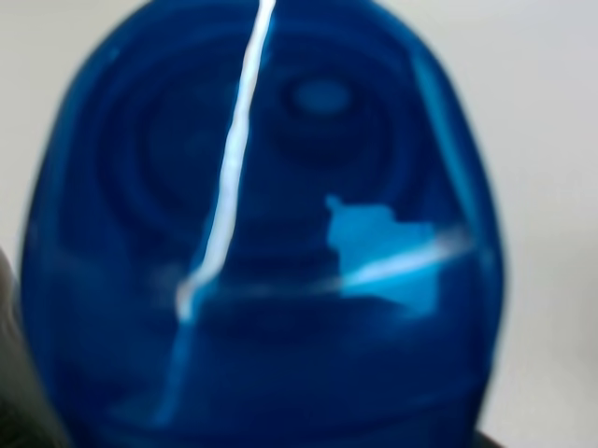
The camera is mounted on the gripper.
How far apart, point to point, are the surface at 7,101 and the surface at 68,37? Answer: about 7.0 cm
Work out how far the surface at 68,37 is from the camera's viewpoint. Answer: about 36.8 cm
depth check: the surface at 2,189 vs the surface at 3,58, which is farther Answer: the surface at 3,58
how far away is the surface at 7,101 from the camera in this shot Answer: about 32.2 cm
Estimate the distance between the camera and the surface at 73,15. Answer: about 38.6 cm
